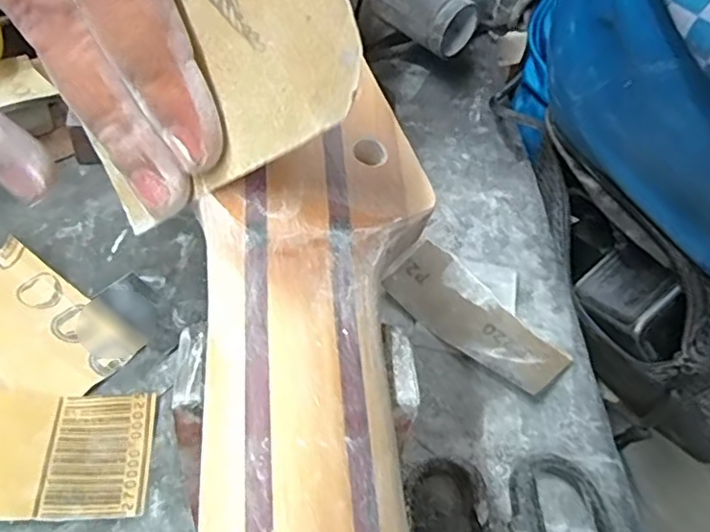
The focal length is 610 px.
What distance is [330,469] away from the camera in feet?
0.40

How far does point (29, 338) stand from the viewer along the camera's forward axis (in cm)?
25.3

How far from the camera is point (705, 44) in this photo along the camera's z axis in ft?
0.64

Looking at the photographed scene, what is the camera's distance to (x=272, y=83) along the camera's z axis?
0.14 m

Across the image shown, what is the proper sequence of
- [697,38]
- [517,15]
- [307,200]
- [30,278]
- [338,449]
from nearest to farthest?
[338,449]
[307,200]
[697,38]
[30,278]
[517,15]

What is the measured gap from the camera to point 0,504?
0.20 metres

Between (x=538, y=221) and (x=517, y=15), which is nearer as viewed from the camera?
(x=538, y=221)

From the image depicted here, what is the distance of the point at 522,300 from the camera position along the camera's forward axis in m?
0.30

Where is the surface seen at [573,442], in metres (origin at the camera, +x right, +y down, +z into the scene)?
(0.091, 0.073, 0.257)

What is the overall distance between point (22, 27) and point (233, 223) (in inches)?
2.55

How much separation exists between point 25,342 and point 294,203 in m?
0.16

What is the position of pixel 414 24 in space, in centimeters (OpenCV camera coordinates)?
(3.7, -14.9, 37.7)

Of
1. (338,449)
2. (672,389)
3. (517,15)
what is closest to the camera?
(338,449)

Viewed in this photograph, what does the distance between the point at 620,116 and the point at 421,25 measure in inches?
6.26

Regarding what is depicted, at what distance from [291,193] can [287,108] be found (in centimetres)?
2.4

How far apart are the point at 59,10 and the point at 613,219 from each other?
25.5 cm

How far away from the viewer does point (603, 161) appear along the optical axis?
0.940ft

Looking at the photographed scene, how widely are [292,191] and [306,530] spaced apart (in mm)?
80

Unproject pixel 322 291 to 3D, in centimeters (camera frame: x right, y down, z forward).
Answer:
(-0.8, 0.6, 14.6)

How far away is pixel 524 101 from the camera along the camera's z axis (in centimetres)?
41.4

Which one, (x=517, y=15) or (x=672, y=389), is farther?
(x=517, y=15)

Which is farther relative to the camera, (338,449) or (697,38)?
(697,38)

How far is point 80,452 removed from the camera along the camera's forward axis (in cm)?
22.5
